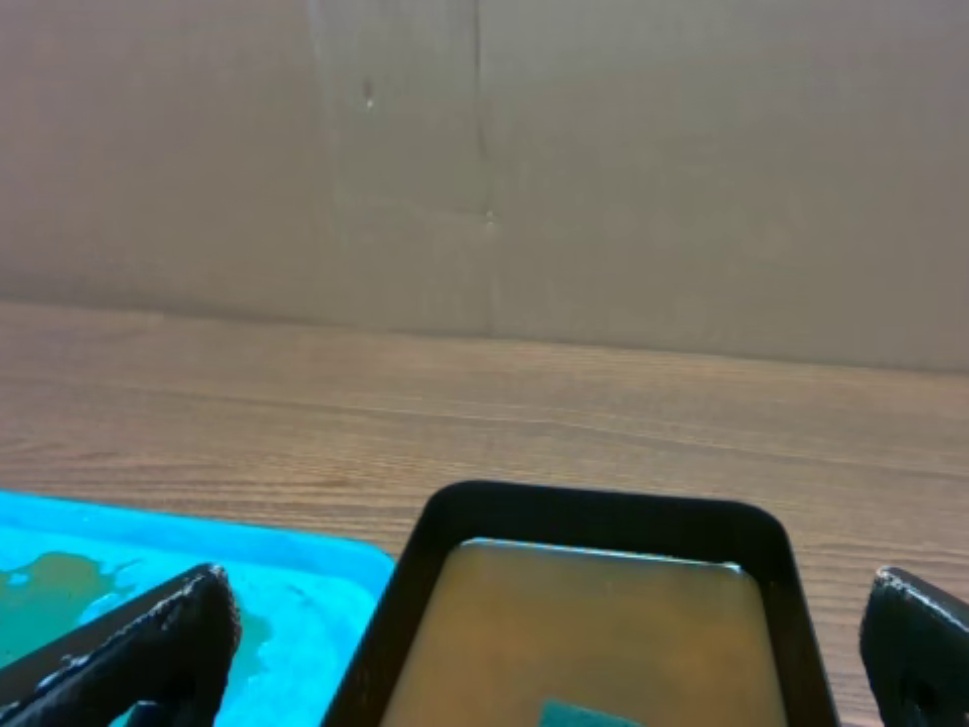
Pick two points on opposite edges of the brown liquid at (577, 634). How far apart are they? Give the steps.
Real span: about 16.9 cm
Endpoints: (418, 634), (768, 634)
Apparent span = 768 - 418 = 350 px
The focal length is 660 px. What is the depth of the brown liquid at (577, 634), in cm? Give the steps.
Distance = focal length * real span / apparent span = 660 * 16.9 / 350 = 31.9 cm
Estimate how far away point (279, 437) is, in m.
0.492
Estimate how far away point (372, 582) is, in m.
0.345
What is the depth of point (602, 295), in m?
0.621
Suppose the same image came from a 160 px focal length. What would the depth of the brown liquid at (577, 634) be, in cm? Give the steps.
Distance = focal length * real span / apparent span = 160 * 16.9 / 350 = 7.7 cm
